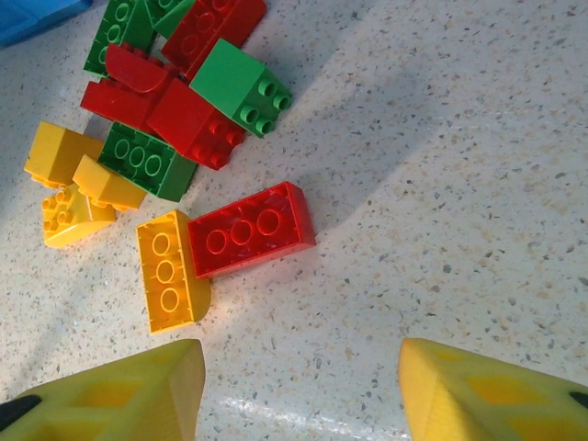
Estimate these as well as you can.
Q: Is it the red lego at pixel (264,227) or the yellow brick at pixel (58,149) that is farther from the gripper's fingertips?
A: the yellow brick
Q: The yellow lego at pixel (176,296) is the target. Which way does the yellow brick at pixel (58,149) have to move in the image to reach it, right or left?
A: right
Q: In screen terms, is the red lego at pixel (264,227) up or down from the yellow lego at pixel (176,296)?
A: up
